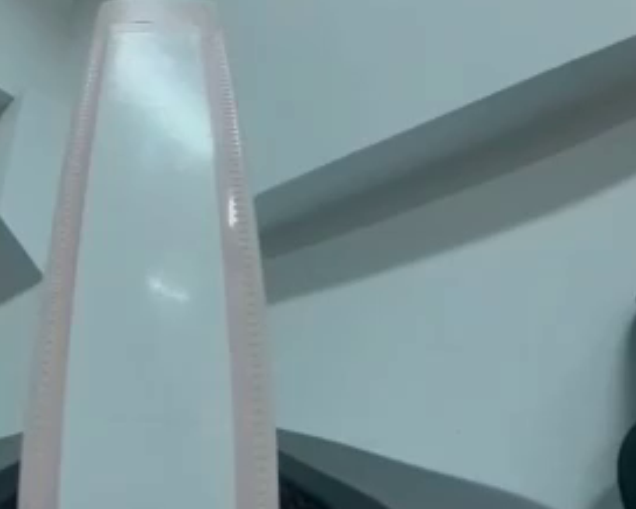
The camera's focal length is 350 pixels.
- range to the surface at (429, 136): 599 millimetres
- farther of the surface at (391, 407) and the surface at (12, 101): the surface at (12, 101)
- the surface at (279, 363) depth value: 673 millimetres
